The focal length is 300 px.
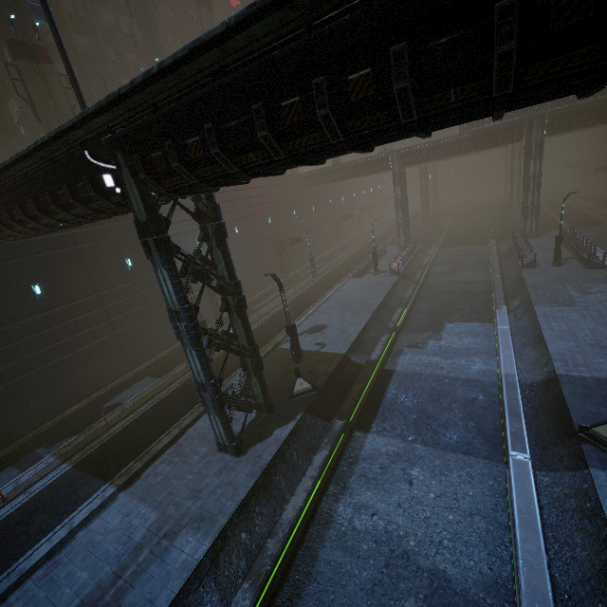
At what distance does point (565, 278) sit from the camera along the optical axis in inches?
878

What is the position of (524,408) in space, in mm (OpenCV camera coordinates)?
(9640, 4562, 13211)

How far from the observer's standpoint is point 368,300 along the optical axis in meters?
25.9

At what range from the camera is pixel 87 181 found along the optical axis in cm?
920

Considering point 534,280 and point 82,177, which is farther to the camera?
point 534,280

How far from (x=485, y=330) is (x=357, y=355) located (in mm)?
8654

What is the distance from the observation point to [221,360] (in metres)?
20.7

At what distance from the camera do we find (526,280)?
23.4 metres

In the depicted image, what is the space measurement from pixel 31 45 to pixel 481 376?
1382 inches

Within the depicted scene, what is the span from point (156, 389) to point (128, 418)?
2.52 m

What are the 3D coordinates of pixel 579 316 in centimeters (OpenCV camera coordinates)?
(1570, 73, 1723)

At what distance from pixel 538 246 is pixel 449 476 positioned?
1163 inches

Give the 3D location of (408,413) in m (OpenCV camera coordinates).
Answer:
(4.96, 5.18, 14.36)

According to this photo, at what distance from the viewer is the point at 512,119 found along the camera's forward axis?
97.9ft

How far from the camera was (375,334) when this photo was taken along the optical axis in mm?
21609

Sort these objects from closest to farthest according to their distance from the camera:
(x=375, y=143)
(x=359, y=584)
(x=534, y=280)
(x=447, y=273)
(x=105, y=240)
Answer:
1. (x=375, y=143)
2. (x=359, y=584)
3. (x=105, y=240)
4. (x=534, y=280)
5. (x=447, y=273)

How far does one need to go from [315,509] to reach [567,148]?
96.6 metres

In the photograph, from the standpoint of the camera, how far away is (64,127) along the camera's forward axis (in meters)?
7.41

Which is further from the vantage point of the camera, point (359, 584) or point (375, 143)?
point (359, 584)

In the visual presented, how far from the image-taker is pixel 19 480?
13.6 m

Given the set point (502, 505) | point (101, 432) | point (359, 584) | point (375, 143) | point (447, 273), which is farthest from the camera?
point (447, 273)

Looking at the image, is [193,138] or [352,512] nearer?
[193,138]

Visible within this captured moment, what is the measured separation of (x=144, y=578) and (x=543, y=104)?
43.0 metres
